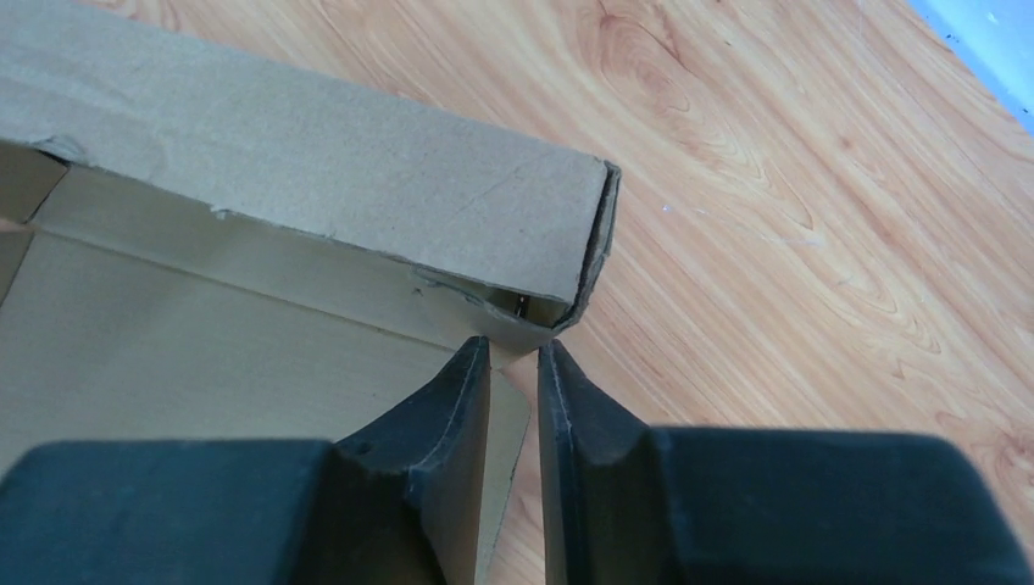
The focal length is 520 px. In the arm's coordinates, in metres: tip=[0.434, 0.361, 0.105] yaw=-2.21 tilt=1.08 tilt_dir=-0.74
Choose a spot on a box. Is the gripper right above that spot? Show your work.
Box: at (206, 261)
Going straight down, the gripper lands at: (490, 352)
Offset right in the picture ~ -0.108 m
Offset up in the picture ~ 0.042 m
Picture right, in the arm's axes = (cos(yaw), sin(yaw)) = (cos(-2.21), sin(-2.21)) = (-0.597, -0.803)
Picture up, in the arm's axes = (-sin(yaw), cos(yaw)) = (0.803, -0.597)
Move = offset right * picture right + offset up * picture up = -0.108 * (-0.597, -0.803) + 0.042 * (0.803, -0.597) = (0.098, 0.062) m
New position = tip + move = (0.434, 0.361) + (0.098, 0.062) = (0.532, 0.423) m
Length of the move = sqrt(0.098**2 + 0.062**2) = 0.116 m
Lined up (within 0.02 m)? 0.116 >= 0.02, so no
